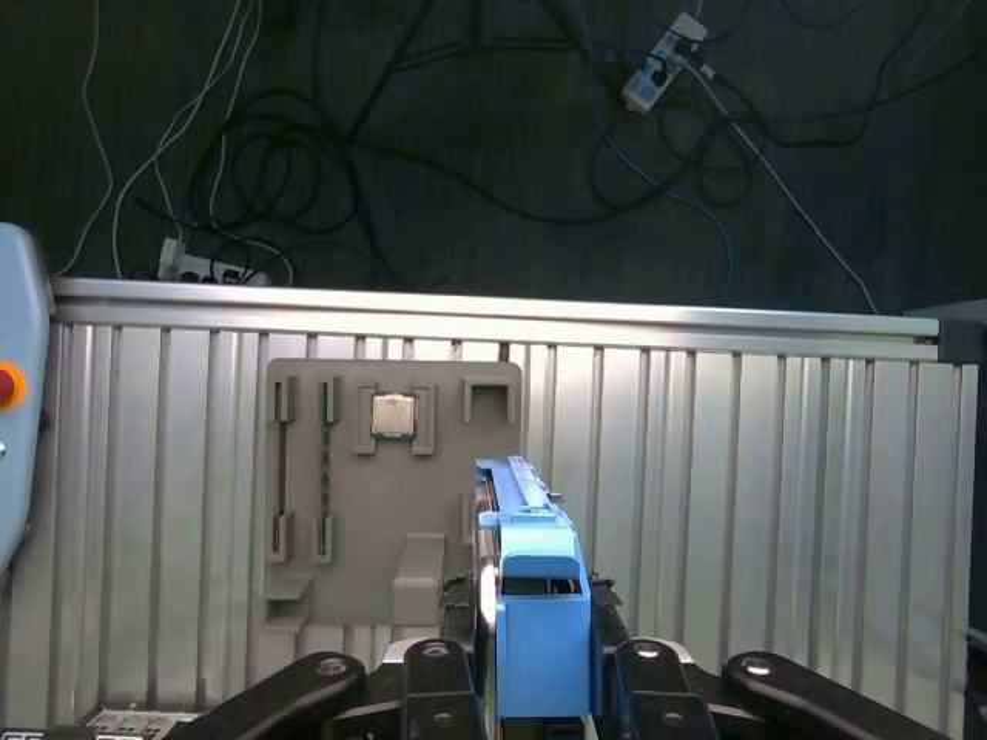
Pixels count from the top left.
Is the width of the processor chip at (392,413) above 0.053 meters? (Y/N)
N
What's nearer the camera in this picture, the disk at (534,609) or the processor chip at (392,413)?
disk
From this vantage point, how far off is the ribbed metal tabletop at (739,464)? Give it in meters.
0.515
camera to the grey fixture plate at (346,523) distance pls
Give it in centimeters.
49.5
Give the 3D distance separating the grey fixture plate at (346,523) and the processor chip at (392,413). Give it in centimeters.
9.9
